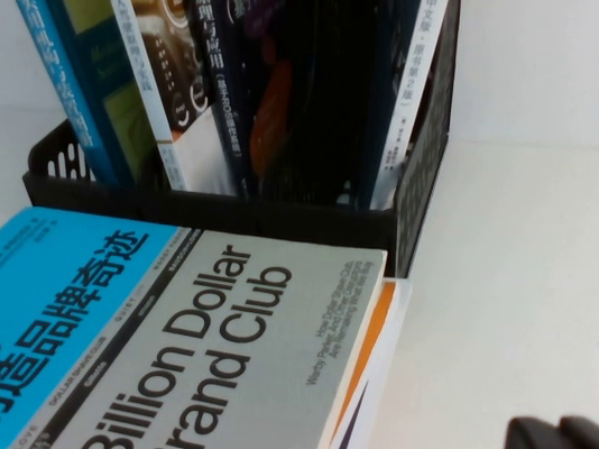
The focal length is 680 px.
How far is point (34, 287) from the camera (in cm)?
37.4
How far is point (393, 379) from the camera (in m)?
0.409
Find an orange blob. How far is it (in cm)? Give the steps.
Position in the image: (270, 111)
Edge pixels: (260, 176), (285, 60)
Span in the image = sqrt((285 - 260)^2 + (176 - 60)^2) = 119 px
Physical span ≈ 9.2 cm
Distance = focal length * physical span / span in the image = 680 * 9.2 / 119 = 52.6 cm
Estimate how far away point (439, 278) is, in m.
0.478
